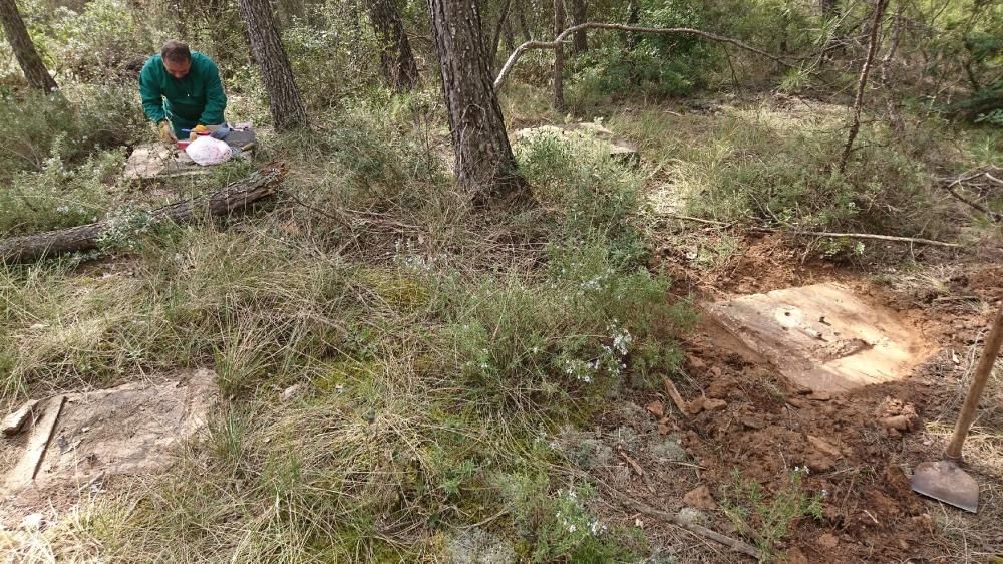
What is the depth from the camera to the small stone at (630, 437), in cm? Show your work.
Edge pixels: (612, 430), (642, 447)
Physical size parallel to the image plane ≈ 16.1 cm
Size in the image = sqrt((642 - 612)^2 + (447 - 430)^2) = 34 px
Focal length ≈ 500 px
Depth = focal length * physical size / size in the image = 500 * 16.1 / 34 = 236.8 cm
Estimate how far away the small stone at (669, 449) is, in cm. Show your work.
Edge pixels: (647, 449), (685, 449)
Physical size parallel to the image plane ≈ 17.1 cm
Size in the image = 685 - 647 = 38 px
Depth = focal length * physical size / size in the image = 500 * 17.1 / 38 = 225.0 cm
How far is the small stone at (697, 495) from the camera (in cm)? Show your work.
Edge pixels: (683, 501), (714, 501)
Physical size parallel to the image plane ≈ 13.2 cm
Size in the image = 714 - 683 = 31 px
Depth = focal length * physical size / size in the image = 500 * 13.2 / 31 = 212.9 cm
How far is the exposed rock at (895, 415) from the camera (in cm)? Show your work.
Edge pixels: (876, 415), (918, 415)
Physical size parallel to the image plane ≈ 20.5 cm
Size in the image = 918 - 876 = 42 px
Depth = focal length * physical size / size in the image = 500 * 20.5 / 42 = 244.0 cm
